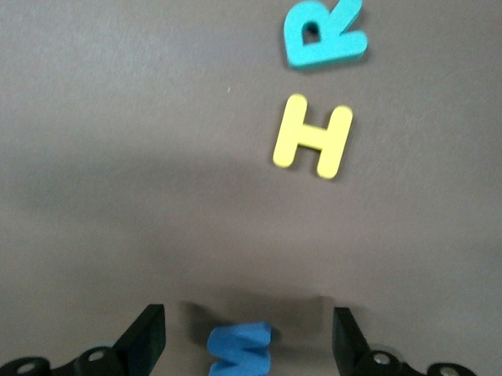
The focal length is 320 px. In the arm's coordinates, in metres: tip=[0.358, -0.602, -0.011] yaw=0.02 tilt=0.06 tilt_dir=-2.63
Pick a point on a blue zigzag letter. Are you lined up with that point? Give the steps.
Blue zigzag letter: at (239, 374)
Where the gripper would land: (249, 325)
Gap right in the image ≈ -0.004 m
Gap up in the image ≈ -0.018 m
Image right, in the arm's axes = (cos(yaw), sin(yaw)) = (cos(0.02), sin(0.02)) = (1.000, 0.020)
Image up, in the arm's axes = (-sin(yaw), cos(yaw)) = (-0.020, 1.000)
Move = gap right · image right + gap up · image up = -0.004 · (1.000, 0.020) + (-0.018) · (-0.020, 1.000) = (-0.004, -0.018) m
Goal = tip + move = (0.358, -0.602) + (-0.004, -0.018) = (0.354, -0.620) m
Distance to move = √((-0.004)² + (-0.018)²) = 0.018 m
Lined up (within 0.02 m)? 0.018 < 0.02, so yes
